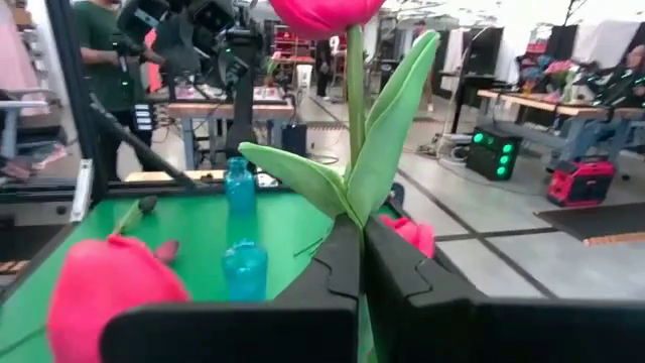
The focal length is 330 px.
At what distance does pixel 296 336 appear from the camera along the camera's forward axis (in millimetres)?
35

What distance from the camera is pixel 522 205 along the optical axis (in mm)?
2866

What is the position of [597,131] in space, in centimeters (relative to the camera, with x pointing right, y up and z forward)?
(242.1, 41.2, 284.1)

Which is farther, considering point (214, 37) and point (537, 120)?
point (537, 120)

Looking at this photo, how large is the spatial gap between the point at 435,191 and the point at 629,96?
188.4 centimetres

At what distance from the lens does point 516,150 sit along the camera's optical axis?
325.5 centimetres

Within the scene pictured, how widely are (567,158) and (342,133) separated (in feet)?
8.869

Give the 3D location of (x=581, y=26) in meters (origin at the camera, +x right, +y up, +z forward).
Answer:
(3.190, 1.863, 3.979)

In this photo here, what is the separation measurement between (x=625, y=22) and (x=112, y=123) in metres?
5.416

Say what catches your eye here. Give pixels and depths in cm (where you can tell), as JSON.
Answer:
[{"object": "person", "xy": [102, 61], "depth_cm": 204.5}, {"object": "pinkish-red flower", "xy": [323, 13]}]

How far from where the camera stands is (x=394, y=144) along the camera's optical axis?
109 millimetres

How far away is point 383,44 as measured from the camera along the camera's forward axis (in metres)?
5.506

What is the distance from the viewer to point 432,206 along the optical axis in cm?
277.4

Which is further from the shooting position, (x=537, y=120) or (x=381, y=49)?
(x=381, y=49)

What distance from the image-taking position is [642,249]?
7.491 ft

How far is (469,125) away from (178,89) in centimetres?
399.6

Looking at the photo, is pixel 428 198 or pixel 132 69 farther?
pixel 428 198

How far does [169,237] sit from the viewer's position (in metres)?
0.679
